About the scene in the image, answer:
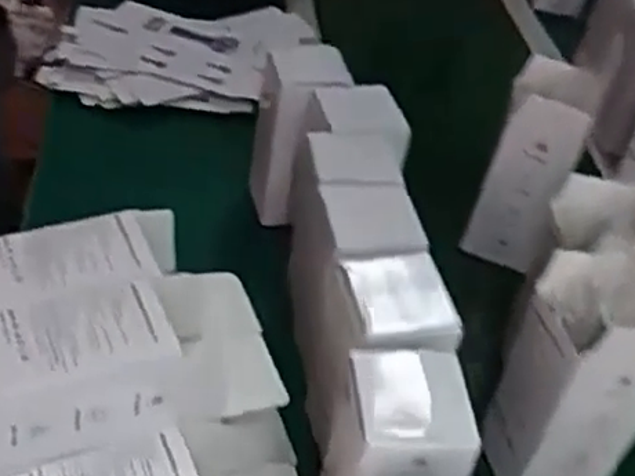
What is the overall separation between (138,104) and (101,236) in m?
0.386

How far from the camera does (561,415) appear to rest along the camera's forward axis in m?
0.618

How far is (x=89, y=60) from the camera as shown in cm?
106.1

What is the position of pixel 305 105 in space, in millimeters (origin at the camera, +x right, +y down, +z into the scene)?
(-11, -121, 819)

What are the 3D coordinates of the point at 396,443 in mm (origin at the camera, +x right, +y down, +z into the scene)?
(47, 123, 532)

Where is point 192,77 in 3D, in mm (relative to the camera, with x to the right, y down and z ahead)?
(-146, -187, 1042)

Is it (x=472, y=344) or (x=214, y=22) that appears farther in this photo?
(x=214, y=22)

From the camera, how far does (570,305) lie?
651mm

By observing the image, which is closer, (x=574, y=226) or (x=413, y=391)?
(x=413, y=391)

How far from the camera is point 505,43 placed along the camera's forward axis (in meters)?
1.280

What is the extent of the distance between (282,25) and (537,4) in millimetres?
410

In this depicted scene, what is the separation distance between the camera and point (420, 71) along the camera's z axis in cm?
137.2

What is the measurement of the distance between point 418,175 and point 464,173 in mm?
83

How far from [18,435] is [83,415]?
0.138 ft

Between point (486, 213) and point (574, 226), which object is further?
point (486, 213)

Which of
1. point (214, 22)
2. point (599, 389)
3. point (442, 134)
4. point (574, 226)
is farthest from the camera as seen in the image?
point (442, 134)

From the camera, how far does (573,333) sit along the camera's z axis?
624mm

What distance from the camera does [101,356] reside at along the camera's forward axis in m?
0.566

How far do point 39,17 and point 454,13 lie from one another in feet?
3.693

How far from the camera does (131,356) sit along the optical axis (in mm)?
575

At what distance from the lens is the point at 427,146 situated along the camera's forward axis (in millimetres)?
1499

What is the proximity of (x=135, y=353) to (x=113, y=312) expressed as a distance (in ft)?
0.114

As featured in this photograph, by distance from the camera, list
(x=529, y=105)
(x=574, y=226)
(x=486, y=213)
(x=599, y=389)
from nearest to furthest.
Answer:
(x=599, y=389) < (x=574, y=226) < (x=529, y=105) < (x=486, y=213)
